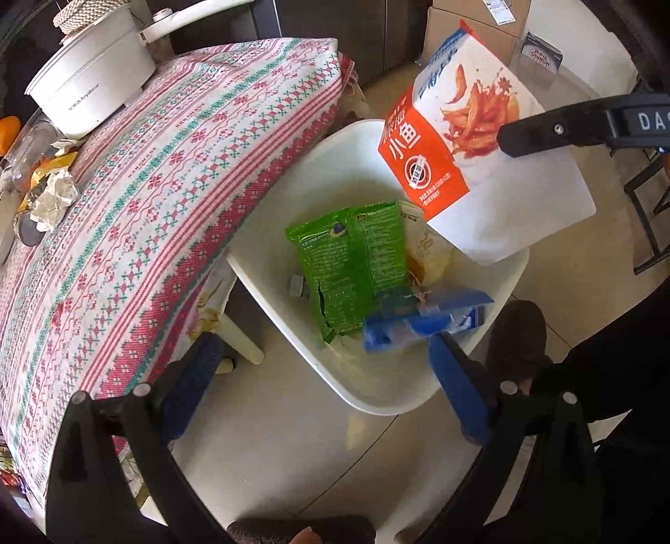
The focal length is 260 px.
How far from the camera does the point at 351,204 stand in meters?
0.329

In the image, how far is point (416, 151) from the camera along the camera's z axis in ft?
0.531

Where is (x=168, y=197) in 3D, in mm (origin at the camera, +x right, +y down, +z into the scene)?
(-118, -51, 166)

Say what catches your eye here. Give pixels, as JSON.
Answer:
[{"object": "blue box", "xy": [423, 318]}]

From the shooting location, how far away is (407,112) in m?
0.154

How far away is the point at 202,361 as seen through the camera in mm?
89

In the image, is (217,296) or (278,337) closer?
(217,296)

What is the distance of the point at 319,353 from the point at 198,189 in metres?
0.143

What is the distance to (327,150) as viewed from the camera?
9.40 inches

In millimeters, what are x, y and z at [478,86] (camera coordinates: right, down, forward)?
(88, -101, 100)

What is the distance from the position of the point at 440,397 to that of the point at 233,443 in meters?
0.370

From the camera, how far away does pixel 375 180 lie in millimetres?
315

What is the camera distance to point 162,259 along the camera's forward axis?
146mm

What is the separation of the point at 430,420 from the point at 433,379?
0.292m

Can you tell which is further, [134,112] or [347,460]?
[347,460]

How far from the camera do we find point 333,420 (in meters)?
0.364

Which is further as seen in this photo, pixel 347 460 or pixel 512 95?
pixel 347 460

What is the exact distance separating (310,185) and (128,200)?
0.183 m
